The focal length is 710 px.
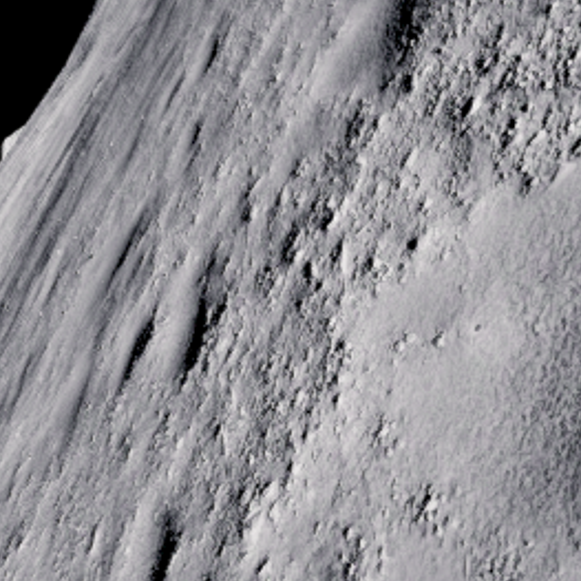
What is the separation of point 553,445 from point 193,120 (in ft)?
18.3

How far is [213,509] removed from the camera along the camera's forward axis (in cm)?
345

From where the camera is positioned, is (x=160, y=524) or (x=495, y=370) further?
(x=160, y=524)

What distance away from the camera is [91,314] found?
7.10m

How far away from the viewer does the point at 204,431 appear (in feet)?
12.7

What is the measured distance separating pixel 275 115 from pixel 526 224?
281 centimetres

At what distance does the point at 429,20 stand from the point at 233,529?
2679 mm

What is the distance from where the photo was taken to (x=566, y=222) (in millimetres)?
2427

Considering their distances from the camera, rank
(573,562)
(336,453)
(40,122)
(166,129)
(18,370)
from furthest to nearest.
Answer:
1. (40,122)
2. (18,370)
3. (166,129)
4. (336,453)
5. (573,562)

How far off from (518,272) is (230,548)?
5.64 feet

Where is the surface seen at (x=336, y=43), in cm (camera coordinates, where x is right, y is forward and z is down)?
(27, 462, -162)

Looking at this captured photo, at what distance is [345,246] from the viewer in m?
3.45

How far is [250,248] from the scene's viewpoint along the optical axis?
4384mm

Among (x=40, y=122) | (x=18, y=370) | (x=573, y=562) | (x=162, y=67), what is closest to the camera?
(x=573, y=562)

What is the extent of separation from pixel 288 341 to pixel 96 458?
237 cm

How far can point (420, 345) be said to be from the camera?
2.74 m

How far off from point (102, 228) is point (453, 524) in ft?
23.1

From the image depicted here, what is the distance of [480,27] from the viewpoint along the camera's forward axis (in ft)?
10.8

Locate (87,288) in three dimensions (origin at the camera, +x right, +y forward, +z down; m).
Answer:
(-2.35, 7.82, -0.03)

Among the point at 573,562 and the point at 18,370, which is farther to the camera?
the point at 18,370

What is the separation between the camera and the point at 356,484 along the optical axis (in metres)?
2.70

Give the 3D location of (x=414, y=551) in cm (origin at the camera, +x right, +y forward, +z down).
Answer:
(37, 237, 82)

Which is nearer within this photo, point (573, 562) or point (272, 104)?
point (573, 562)
